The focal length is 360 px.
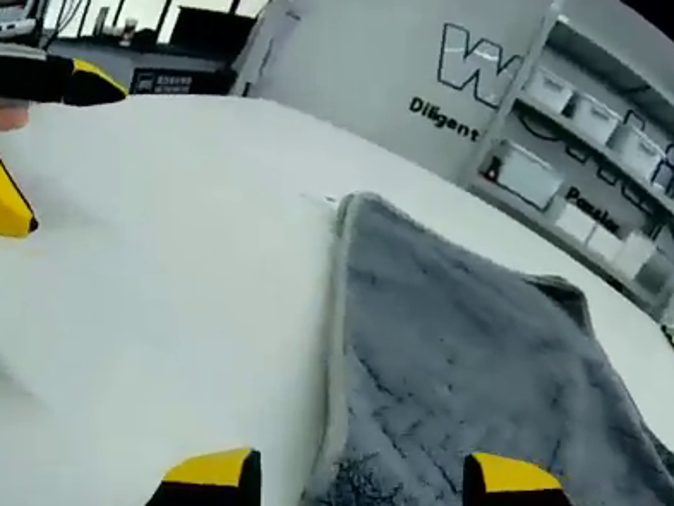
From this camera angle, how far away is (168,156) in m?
0.361

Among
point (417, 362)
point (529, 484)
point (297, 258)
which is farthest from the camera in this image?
point (297, 258)

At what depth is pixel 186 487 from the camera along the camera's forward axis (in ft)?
0.229

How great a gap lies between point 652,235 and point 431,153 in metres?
1.840

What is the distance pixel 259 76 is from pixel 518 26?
1.876 metres

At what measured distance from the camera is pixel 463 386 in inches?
7.65

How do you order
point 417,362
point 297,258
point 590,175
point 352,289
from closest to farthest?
1. point 417,362
2. point 352,289
3. point 297,258
4. point 590,175

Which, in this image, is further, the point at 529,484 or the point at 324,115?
the point at 324,115

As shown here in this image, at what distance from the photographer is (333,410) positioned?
12.6cm

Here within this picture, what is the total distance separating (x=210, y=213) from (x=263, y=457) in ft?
0.686

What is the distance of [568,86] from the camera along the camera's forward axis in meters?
1.624

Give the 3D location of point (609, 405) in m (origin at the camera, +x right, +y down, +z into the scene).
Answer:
(0.223, 0.119, 0.216)

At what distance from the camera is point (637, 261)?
1.777 metres

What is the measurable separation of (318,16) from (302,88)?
57.2cm

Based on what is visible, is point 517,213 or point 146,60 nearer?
point 146,60

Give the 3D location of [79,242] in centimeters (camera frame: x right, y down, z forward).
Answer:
(-16.6, -1.1, 19.2)

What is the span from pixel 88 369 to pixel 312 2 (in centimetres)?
277.8

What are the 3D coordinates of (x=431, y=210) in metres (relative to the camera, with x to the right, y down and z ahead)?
(0.151, -0.071, 0.571)

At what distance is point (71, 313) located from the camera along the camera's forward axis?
146 millimetres

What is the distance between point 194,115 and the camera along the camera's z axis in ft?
1.838

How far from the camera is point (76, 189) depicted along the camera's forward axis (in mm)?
240

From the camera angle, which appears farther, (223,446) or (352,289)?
(352,289)

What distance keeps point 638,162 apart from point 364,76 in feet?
6.194
